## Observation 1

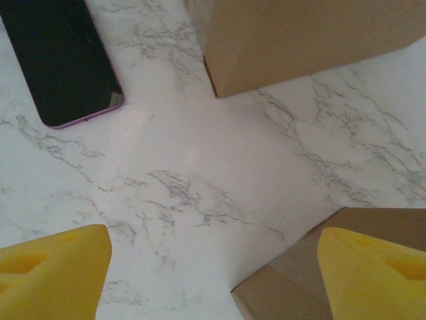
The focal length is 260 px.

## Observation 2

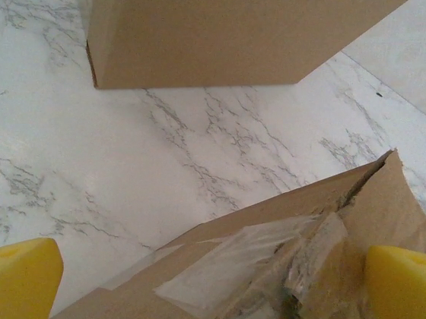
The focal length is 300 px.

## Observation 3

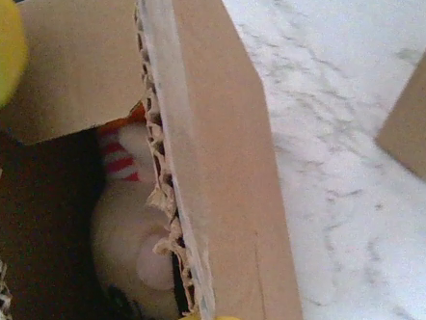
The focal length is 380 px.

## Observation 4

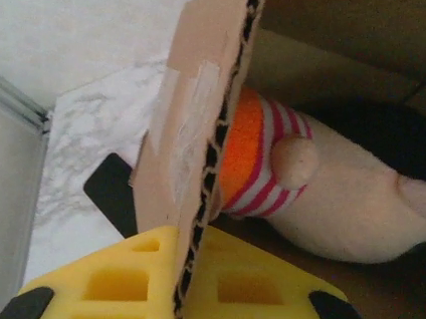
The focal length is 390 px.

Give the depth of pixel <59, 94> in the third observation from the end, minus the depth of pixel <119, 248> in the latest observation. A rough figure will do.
145 mm
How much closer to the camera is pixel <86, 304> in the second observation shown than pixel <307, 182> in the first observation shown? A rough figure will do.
81 mm
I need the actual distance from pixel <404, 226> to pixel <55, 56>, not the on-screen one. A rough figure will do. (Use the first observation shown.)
294 mm
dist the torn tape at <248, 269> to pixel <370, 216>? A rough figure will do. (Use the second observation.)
46 mm
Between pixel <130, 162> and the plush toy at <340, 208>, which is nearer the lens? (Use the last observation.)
The plush toy at <340, 208>
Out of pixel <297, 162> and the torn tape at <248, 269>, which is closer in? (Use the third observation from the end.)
The torn tape at <248, 269>
